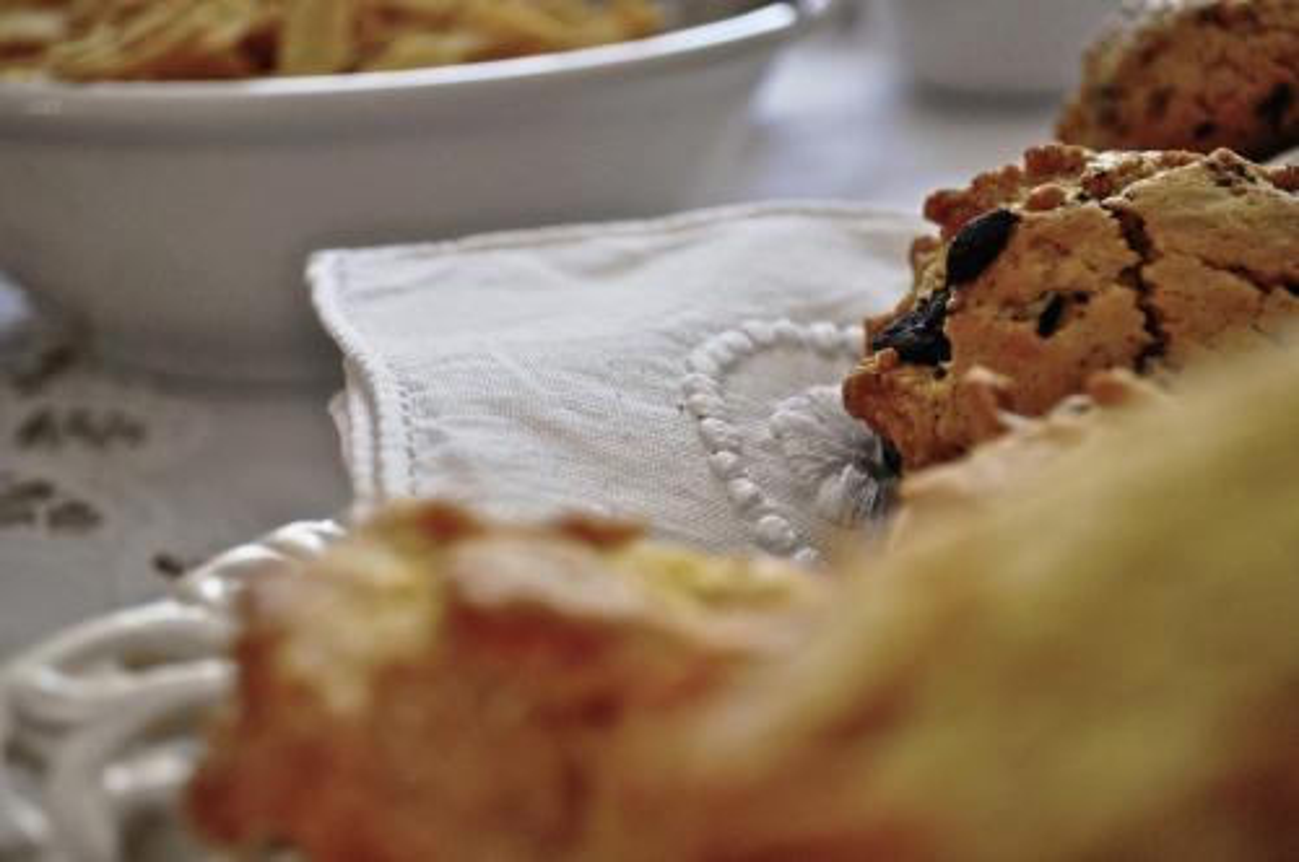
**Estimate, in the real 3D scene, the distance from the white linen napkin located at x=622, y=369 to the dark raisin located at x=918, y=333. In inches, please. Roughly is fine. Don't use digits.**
Three inches

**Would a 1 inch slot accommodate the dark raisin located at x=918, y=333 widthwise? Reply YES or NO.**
YES

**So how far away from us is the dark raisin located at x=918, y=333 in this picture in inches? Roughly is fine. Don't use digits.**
Nineteen inches

